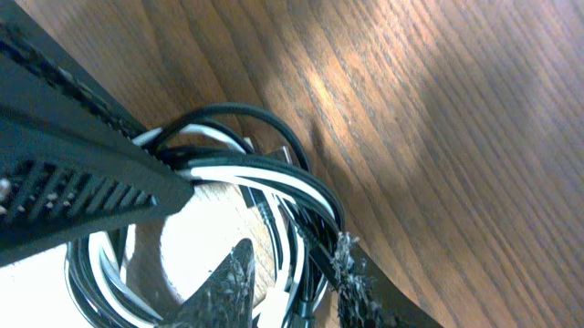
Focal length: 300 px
<question>Would you say the spot at (371, 278) is behind the spot at (217, 194), depth-wise, from the camera's view? Yes or no?</question>
<answer>No.</answer>
<question>Would you say the spot at (433, 29) is behind the spot at (119, 147), depth-wise, from the camera's view? Yes or no?</question>
<answer>Yes.</answer>
<question>Estimate depth: the spot at (510, 295). Use mm.</question>
<answer>155</answer>
<question>Estimate the camera's range to the spot at (274, 44). Use mm.</question>
<answer>153</answer>
